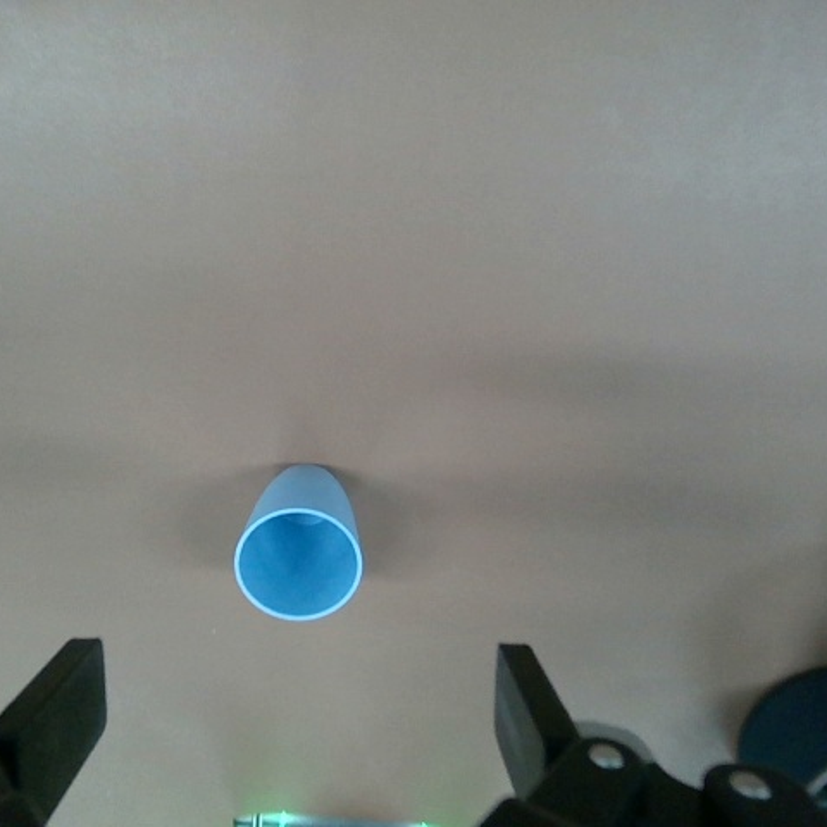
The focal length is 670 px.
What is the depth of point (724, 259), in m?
0.45
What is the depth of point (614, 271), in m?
0.45
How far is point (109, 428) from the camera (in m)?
0.49
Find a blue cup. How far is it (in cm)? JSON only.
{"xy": [298, 550], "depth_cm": 49.1}
